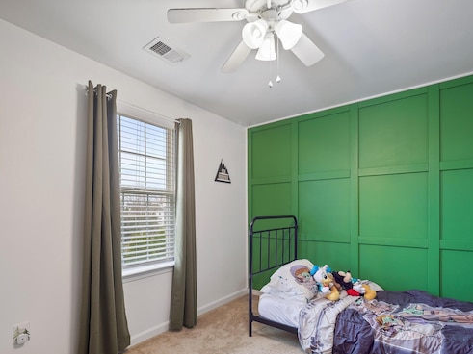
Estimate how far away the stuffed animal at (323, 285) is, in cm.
245.2
